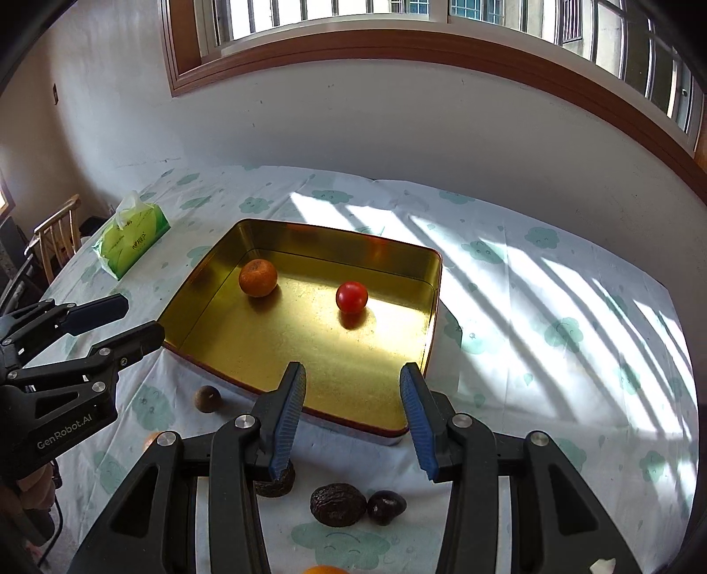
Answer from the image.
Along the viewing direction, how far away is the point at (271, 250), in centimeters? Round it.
33 cm.

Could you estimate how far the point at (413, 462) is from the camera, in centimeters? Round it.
18 cm.

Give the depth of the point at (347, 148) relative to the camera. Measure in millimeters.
549 mm.

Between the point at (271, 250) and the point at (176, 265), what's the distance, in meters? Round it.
0.15 m.

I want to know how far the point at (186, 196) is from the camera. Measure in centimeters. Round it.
46 cm.

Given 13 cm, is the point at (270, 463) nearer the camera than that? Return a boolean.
True

